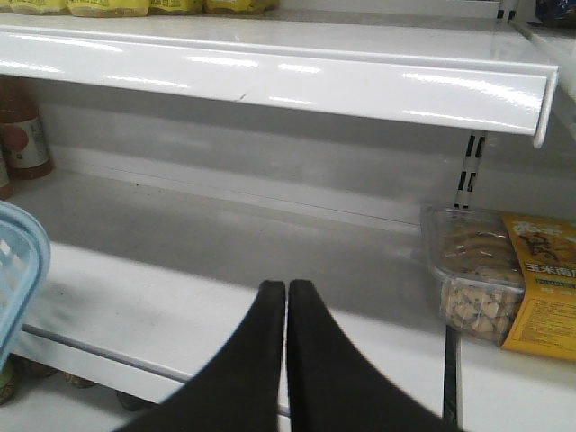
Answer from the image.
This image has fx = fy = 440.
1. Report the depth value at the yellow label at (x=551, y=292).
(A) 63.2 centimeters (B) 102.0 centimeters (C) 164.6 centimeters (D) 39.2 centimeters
(D) 39.2 centimeters
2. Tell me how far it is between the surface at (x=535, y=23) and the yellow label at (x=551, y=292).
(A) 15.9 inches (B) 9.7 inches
(B) 9.7 inches
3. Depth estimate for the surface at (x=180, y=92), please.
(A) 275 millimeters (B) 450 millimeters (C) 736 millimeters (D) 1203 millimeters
(A) 275 millimeters
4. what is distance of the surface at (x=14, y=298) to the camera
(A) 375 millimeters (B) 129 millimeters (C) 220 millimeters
(A) 375 millimeters
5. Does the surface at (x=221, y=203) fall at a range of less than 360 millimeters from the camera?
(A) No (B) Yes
(A) No
